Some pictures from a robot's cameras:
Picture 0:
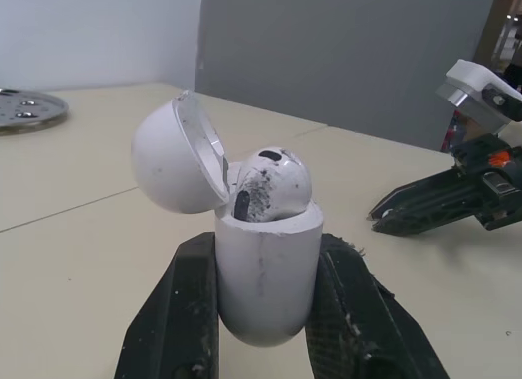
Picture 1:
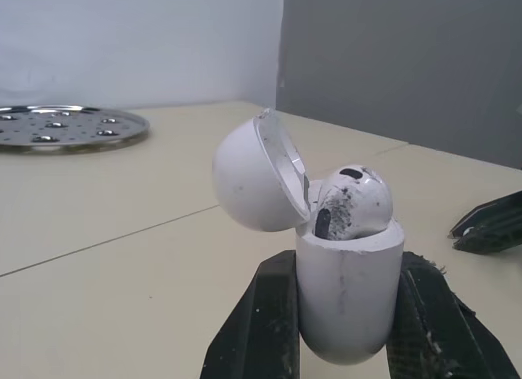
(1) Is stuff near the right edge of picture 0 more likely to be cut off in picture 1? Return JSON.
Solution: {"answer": "yes"}
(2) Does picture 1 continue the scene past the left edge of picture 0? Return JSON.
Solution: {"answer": "yes"}
